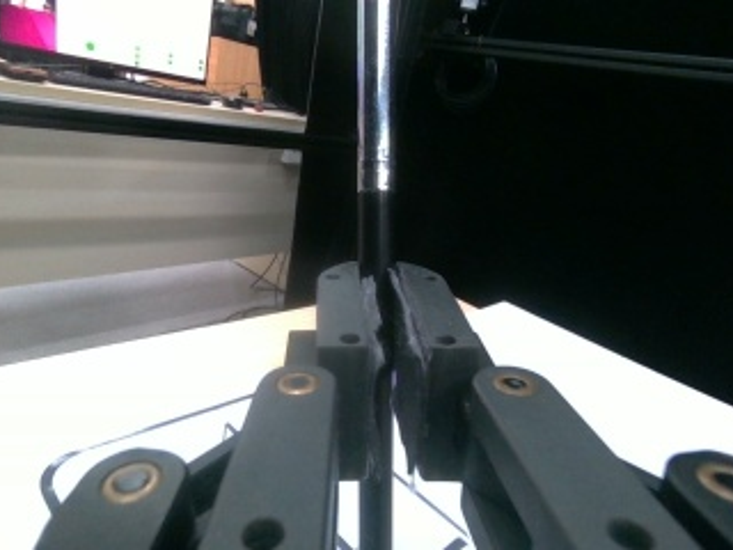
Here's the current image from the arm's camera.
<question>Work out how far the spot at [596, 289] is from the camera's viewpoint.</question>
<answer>113.1 centimeters.</answer>
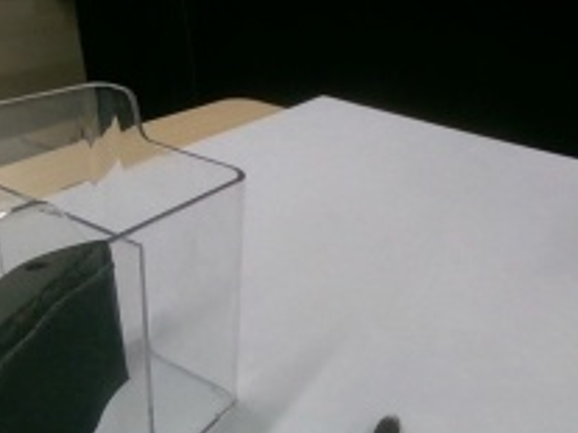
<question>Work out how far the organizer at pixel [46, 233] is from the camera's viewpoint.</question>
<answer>11.4 centimeters.</answer>
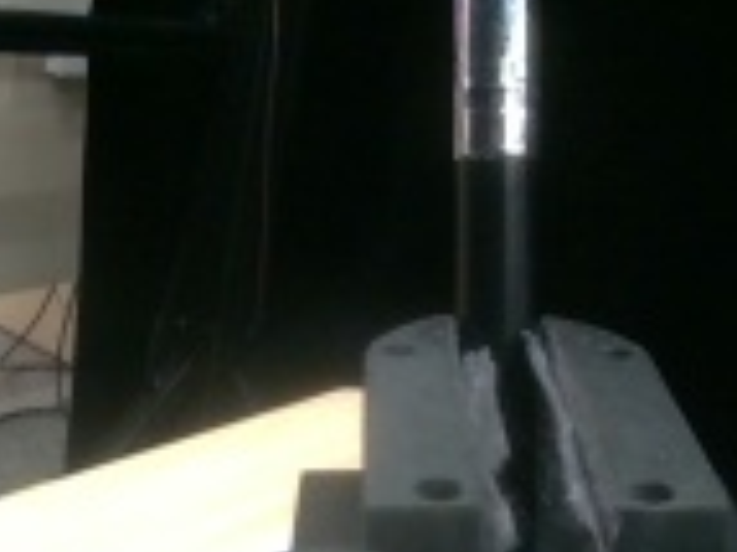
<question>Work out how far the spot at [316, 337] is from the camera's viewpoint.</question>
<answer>149.6 centimeters.</answer>
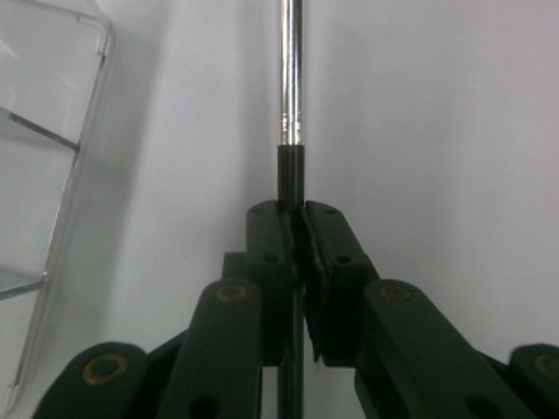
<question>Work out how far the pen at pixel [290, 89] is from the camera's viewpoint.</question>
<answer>10.0 centimeters.</answer>
